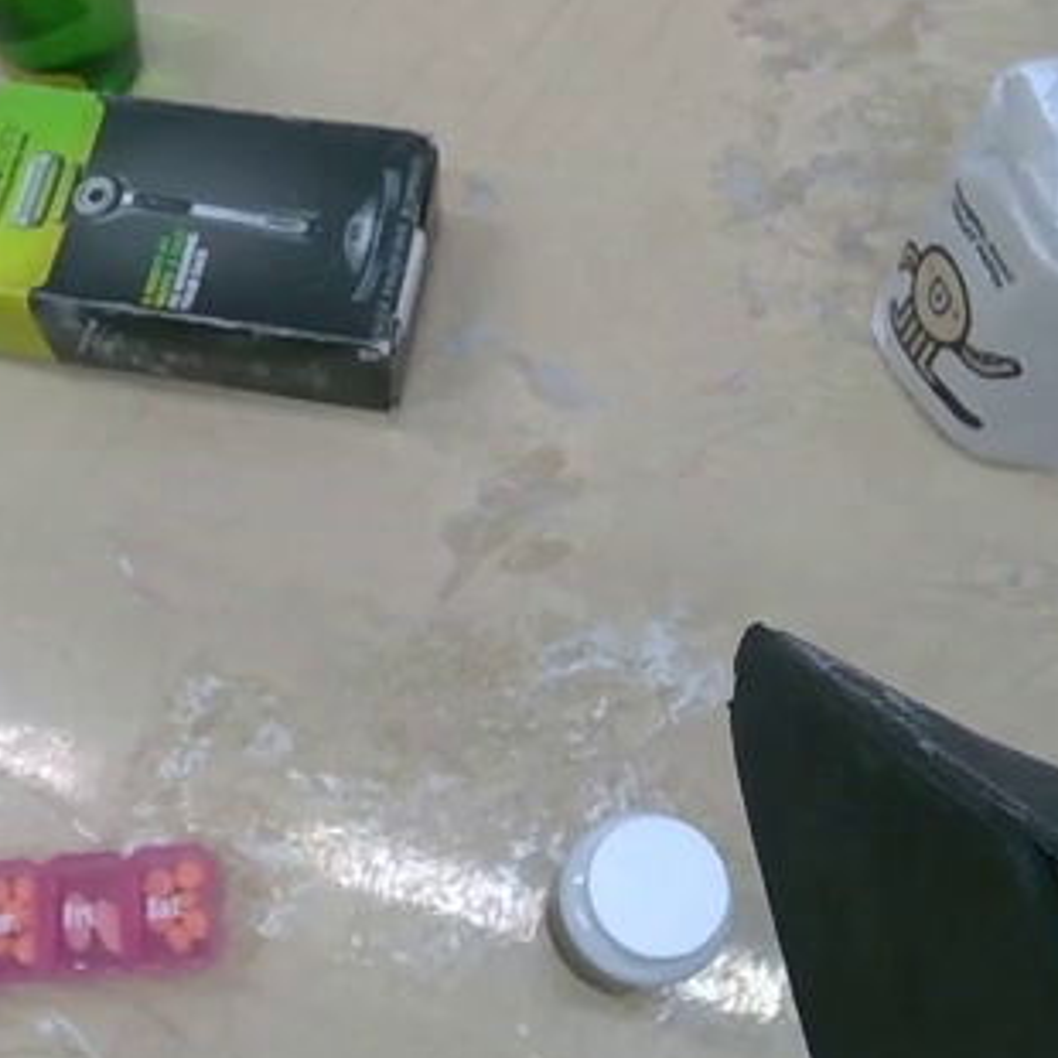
how wide would u say the cap near column 646, row 889 is
Roughly is fine.
=> 52 millimetres
What depth does the camera see the pink pill organiser near column 76, row 912 at? Roughly is fine.
=> 441 millimetres
